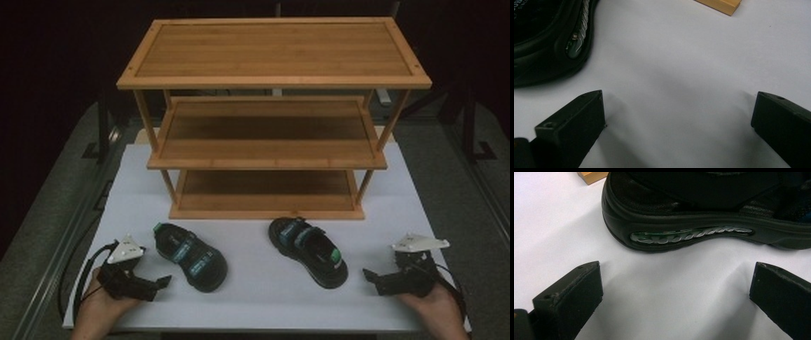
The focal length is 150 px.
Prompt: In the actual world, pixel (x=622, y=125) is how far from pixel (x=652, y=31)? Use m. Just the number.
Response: 0.098

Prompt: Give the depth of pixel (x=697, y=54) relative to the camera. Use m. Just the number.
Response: 0.146

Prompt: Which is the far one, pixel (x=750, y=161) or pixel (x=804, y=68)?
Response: pixel (x=804, y=68)

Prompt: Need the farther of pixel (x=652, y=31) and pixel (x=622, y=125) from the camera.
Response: pixel (x=652, y=31)

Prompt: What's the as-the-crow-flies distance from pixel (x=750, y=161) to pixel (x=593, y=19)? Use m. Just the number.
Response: 0.195

